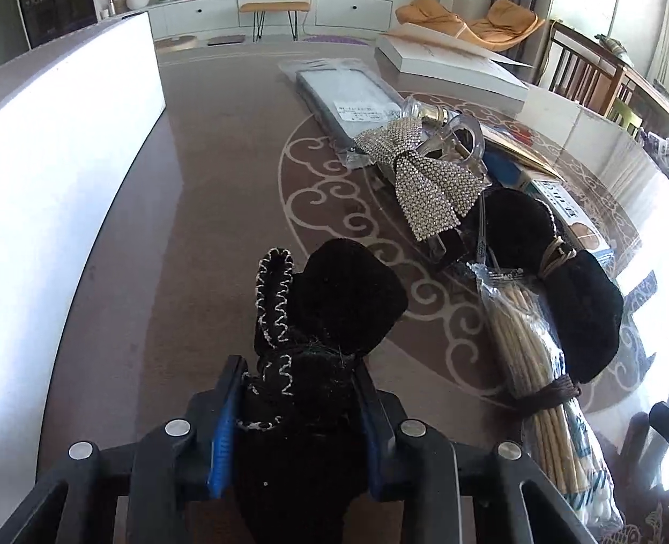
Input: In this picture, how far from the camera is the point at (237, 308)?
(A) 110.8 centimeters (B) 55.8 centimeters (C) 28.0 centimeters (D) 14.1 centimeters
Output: (D)
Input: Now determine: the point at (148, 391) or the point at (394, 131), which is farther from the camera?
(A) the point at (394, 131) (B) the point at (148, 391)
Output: (A)
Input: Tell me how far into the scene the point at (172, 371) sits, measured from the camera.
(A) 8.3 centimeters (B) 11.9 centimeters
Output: (B)
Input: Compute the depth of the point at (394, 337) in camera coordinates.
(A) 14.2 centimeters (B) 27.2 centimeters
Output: (A)
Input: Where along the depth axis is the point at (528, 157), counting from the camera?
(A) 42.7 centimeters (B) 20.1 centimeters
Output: (B)
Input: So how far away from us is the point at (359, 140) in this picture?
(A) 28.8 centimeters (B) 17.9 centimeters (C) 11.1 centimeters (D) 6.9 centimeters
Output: (B)
